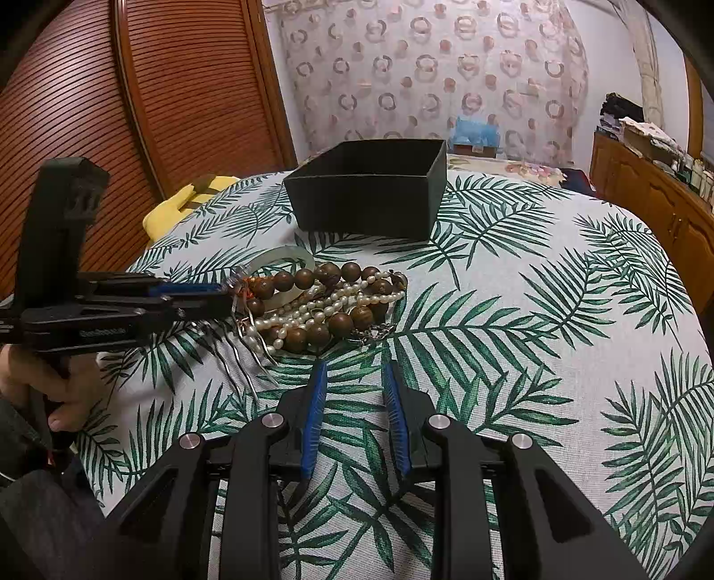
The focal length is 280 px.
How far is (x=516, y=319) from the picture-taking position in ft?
0.486

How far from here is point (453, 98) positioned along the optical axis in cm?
148.5

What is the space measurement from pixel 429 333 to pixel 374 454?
7.5 centimetres

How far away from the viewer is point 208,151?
859 mm

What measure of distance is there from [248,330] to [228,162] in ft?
3.684

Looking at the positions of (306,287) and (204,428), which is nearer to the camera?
(204,428)

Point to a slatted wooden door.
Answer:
[134, 112]

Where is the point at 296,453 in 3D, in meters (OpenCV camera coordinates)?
(-0.017, 0.043, 0.067)

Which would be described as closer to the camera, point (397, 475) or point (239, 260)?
point (397, 475)

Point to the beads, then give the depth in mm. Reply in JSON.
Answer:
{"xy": [330, 286], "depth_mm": 174}

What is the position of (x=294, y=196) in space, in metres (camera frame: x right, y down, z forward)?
(-0.055, -0.094, 0.231)

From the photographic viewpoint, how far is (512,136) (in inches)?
58.41

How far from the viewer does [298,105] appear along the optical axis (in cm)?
185.1

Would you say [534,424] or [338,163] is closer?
[534,424]

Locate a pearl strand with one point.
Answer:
[313, 308]

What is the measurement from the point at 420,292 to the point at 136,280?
0.206 meters

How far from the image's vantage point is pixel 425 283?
0.183 meters

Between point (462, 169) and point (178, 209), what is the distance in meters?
1.114

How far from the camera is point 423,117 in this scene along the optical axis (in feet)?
5.472

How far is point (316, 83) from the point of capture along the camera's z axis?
166.7 cm
